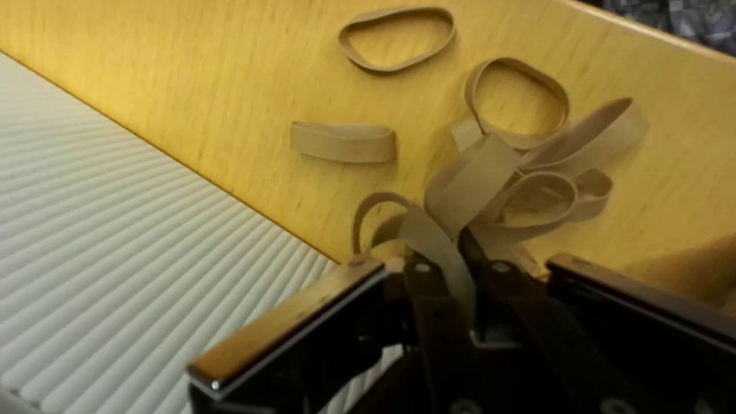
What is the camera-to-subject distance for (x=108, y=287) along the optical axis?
15.2 cm

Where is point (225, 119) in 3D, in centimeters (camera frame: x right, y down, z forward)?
(-8.0, -5.0, 23.6)

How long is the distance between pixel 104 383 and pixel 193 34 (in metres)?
0.17

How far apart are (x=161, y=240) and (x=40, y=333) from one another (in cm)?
6.4

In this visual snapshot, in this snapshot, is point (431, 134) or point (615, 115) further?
point (431, 134)

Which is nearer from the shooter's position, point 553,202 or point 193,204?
point 553,202

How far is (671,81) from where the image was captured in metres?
0.19

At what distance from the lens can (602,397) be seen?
71 millimetres

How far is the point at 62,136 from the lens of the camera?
0.21 m

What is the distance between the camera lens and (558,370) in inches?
3.06

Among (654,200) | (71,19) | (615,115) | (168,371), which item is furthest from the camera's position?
(71,19)

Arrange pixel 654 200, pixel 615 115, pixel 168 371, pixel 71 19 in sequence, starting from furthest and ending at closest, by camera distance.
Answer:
pixel 71 19, pixel 654 200, pixel 615 115, pixel 168 371

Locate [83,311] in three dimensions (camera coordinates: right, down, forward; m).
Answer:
(-0.094, 0.034, 0.139)

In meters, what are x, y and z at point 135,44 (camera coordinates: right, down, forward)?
(-0.128, -0.090, 0.232)

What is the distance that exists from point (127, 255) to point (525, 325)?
0.15m

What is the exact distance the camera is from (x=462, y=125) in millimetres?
199

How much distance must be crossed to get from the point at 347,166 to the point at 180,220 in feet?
0.29

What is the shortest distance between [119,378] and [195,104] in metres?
0.16

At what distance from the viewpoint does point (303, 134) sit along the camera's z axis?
220mm

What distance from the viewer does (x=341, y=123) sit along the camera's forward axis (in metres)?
0.22

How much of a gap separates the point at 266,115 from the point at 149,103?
0.237ft

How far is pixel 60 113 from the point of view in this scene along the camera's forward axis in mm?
220

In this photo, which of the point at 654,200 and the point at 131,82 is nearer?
the point at 654,200
